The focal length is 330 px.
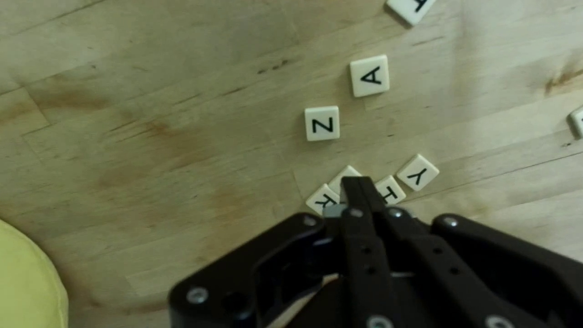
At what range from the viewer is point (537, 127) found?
19.3 centimetres

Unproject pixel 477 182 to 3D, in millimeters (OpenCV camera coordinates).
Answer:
(115, 11, 210)

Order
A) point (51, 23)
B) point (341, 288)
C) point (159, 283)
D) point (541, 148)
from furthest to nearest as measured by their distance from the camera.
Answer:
1. point (159, 283)
2. point (541, 148)
3. point (51, 23)
4. point (341, 288)

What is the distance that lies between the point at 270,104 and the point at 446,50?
0.096 meters

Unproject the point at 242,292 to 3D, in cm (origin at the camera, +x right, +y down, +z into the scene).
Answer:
(-1.4, 3.3, 8.8)

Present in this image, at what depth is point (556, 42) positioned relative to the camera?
0.171 m

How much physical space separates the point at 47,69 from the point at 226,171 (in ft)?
0.354

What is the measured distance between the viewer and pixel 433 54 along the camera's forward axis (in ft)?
0.570

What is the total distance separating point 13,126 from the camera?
0.192 m

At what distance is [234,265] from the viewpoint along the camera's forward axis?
9.7 cm

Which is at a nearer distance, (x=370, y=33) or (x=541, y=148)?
(x=370, y=33)

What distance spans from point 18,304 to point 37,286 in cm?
1.3

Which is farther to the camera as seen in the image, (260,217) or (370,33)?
(260,217)

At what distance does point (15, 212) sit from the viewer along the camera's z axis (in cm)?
21.9

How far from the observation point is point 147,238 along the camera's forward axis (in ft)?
0.754

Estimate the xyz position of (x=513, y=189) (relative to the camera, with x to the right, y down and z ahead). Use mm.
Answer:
(140, 15, 213)

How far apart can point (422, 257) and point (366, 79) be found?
10.8 cm

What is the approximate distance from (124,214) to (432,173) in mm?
198

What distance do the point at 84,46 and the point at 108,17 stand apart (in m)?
0.021

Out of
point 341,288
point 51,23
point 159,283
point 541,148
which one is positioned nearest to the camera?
point 341,288

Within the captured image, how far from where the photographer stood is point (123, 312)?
0.265 metres

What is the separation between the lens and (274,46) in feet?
0.562
